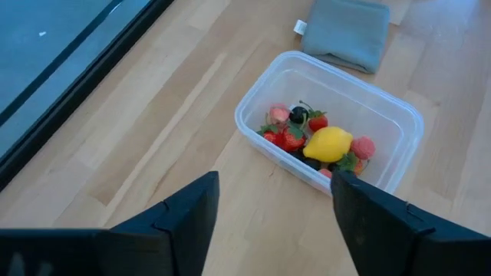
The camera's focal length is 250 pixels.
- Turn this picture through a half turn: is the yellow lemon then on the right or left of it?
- Left
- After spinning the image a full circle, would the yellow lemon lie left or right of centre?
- Right
